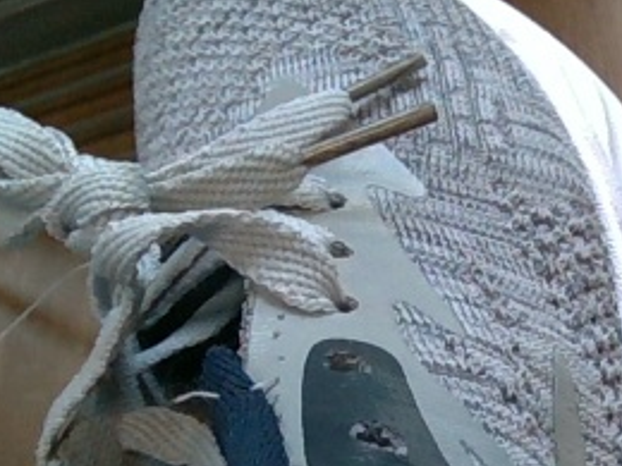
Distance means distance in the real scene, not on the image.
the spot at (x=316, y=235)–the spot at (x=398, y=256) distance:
0.4 inches
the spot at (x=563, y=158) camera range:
5.7 inches
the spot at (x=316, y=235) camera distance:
4.6 inches
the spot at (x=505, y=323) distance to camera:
4.8 inches
